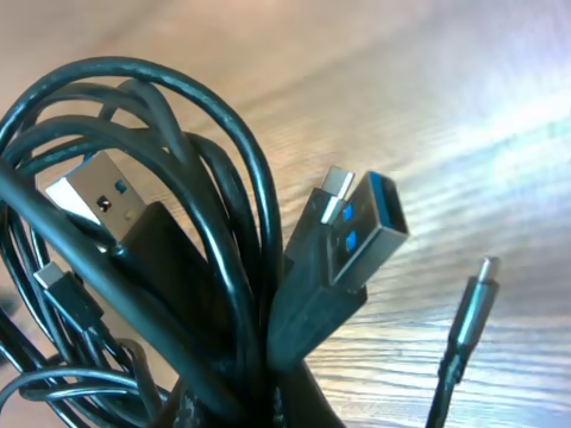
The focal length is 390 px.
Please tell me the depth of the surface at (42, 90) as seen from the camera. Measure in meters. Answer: 0.115 m
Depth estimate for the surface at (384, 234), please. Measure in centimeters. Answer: 6.9 cm
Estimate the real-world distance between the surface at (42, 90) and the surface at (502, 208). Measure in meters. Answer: 0.256 m
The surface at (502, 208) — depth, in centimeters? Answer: 25.3 cm
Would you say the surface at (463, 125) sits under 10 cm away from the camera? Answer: nope
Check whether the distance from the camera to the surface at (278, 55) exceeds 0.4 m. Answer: nope
